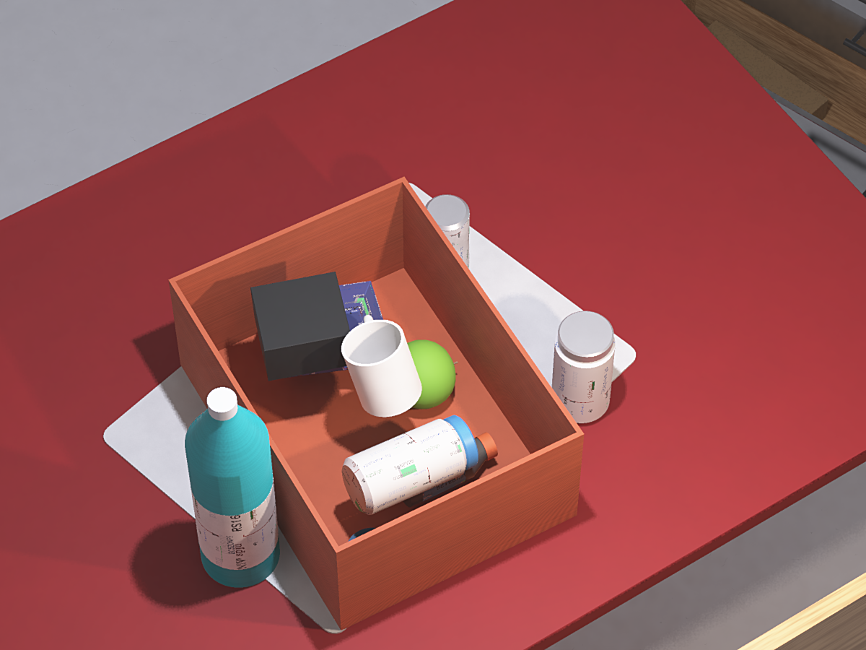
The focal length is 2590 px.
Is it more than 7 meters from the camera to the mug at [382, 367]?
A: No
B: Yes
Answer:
A
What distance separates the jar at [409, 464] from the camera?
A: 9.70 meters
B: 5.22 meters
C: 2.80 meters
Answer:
C
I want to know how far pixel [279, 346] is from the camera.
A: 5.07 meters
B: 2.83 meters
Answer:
B
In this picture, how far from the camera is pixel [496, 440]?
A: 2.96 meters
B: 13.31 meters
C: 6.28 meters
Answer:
A
